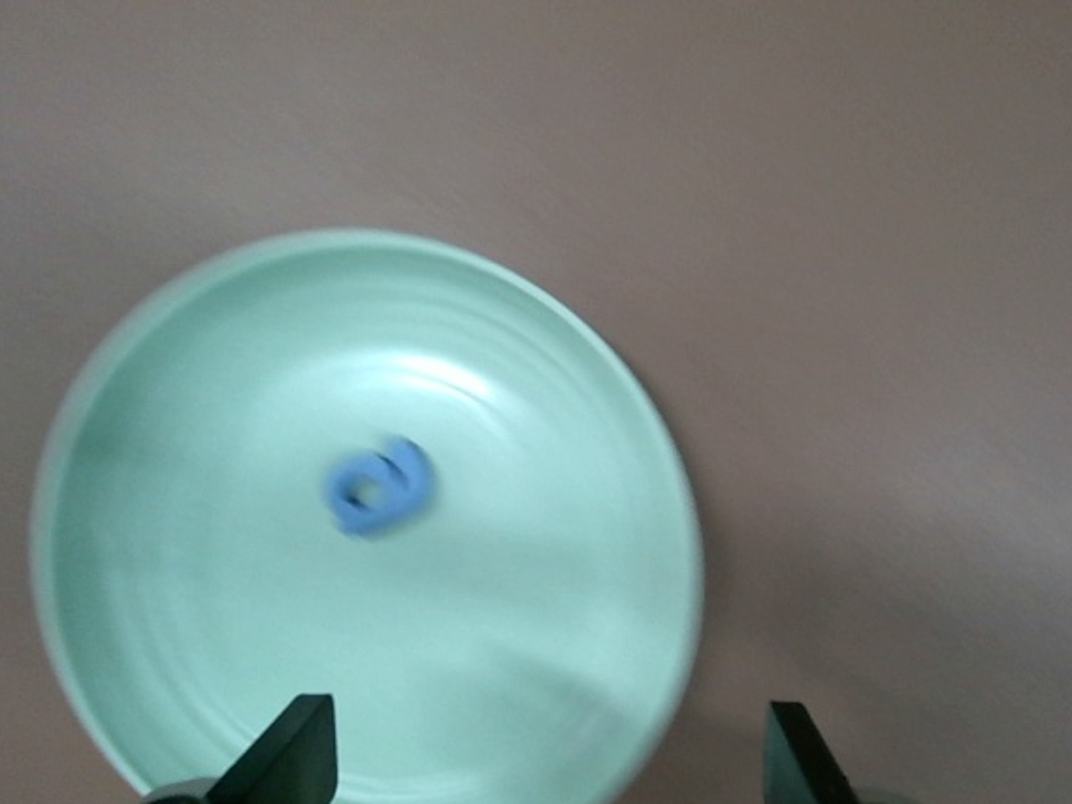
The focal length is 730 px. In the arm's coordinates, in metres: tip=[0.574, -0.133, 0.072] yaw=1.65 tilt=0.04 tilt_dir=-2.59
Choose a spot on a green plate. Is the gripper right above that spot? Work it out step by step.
Green plate: pixel (502, 639)
Going straight down, the gripper lands at: (570, 639)
Gap right in the image ≈ -0.022 m
Gap up in the image ≈ 0.001 m
Image right, in the arm's axes = (cos(yaw), sin(yaw)) = (cos(1.65), sin(1.65)) = (-0.079, 0.997)
Image up, in the arm's axes = (-sin(yaw), cos(yaw)) = (-0.997, -0.079)
Move = gap right × image right + gap up × image up = -0.022 × (-0.079, 0.997) + 0.001 × (-0.997, -0.079) = (0.001, -0.022) m
Target = tip + move = (0.574, -0.133) + (0.001, -0.022) = (0.575, -0.155) m
Distance to move = √(0.001² + (-0.022)²) = 0.022 m
Lined up (within 0.02 m)? 0.022 ≥ 0.02, so no
